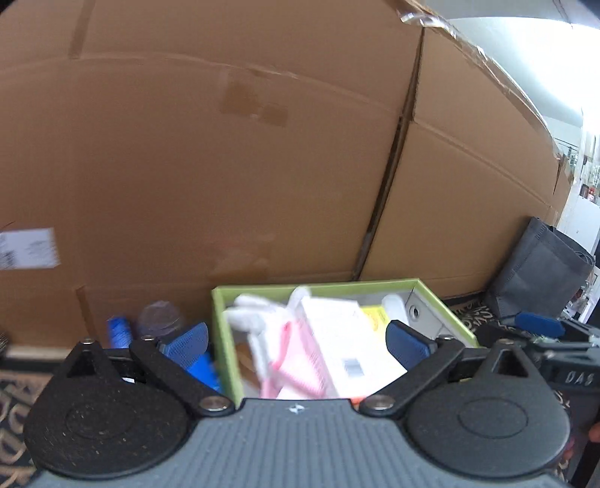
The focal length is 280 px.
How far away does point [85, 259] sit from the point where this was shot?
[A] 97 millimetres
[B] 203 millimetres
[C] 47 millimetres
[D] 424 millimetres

[B]

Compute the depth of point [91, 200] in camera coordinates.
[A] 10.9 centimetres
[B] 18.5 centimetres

[B]

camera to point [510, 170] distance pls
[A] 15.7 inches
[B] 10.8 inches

[A]

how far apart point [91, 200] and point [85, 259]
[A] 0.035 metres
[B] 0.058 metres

[B]

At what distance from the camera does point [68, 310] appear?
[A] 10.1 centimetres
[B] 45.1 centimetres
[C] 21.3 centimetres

[C]

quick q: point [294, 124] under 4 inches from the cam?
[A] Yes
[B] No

[B]

